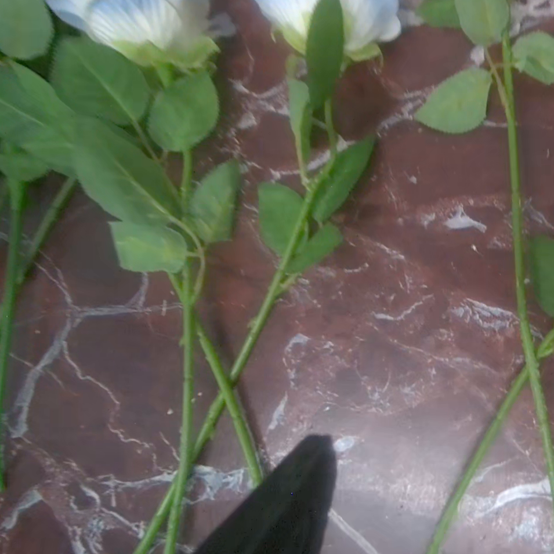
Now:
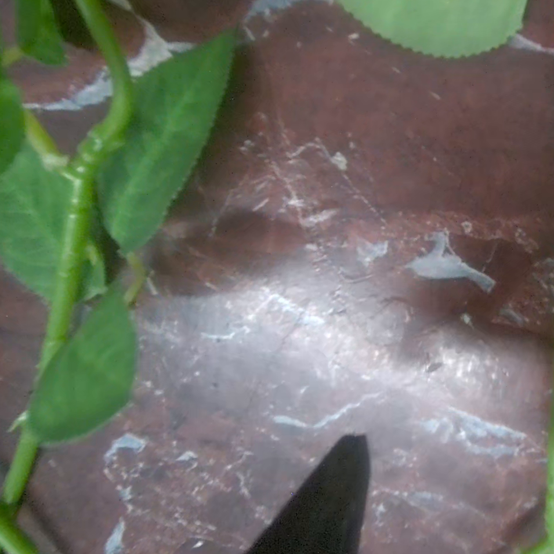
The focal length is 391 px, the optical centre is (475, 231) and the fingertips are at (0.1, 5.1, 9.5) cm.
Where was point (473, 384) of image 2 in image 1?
[480, 285]
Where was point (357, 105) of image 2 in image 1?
[421, 155]
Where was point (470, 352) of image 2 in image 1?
[477, 266]
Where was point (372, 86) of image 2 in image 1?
[427, 147]
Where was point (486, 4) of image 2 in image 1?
[471, 111]
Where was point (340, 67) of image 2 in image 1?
[414, 141]
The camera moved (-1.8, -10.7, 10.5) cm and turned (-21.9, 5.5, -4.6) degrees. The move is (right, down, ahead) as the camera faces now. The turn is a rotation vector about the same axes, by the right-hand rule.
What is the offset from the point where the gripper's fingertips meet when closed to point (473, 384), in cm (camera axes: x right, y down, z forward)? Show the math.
In image 1: (480, 285)
Lens distortion: small
With the camera's turn undone = (480, 285) rotated by (21.9, -5.5, 4.6) degrees = (443, 132)
Shift in y = 132 - 384 = -252 px
Pixels from centre = 132 - 231 = -99 px
Depth = (focal length * move down - pixels from centre * move ahead) / shift = (391 * (-10.7) - (-99) * 10.5) / (-252) = (-4183.7 - (-1039.5)) / (-252) = -3144.2 / (-252) = 12.5 cm
Right of the camera ≈ -0.1 cm
Down from the camera ≈ 4.6 cm
From the fingertips = (right, down, depth) - fingertips = (-0.1, 4.6, 12.5) - (0.1, 5.1, 9.5) = (-0.2, -0.5, 3.0) cm
Between the fingers? no
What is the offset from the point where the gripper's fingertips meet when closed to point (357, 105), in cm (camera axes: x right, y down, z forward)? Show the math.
In image 1: (421, 155)
Lens distortion: small
With the camera's turn undone = (421, 155) rotated by (21.9, -5.5, 4.6) degrees = (383, -32)
Shift in y = -32 - 105 = -137 px
Pixels from centre = -32 - 231 = -263 px
Depth = (focal length * move down - pixels from centre * move ahead) / shift = (391 * (-10.7) - (-263) * 10.5) / (-137) = (-4183.7 - (-2761.5)) / (-137) = -1422.2 / (-137) = 10.4 cm
Right of the camera ≈ -3.1 cm
Down from the camera ≈ -3.1 cm
From the fingertips = (right, down, depth) - fingertips = (-3.1, -3.1, 10.4) - (0.1, 5.1, 9.5) = (-3.2, -8.2, 0.9) cm
Between the fingers? no
